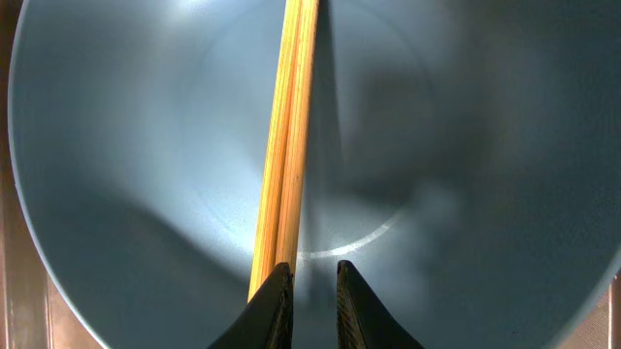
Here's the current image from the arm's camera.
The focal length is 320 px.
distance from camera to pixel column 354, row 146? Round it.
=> Estimated at 14 centimetres.
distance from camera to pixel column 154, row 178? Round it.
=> Estimated at 15 centimetres.
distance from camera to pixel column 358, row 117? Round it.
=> Estimated at 13 centimetres.
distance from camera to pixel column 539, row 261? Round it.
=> Estimated at 9 centimetres.
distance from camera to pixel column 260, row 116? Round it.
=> Estimated at 14 centimetres.
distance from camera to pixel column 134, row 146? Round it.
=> Estimated at 15 centimetres.
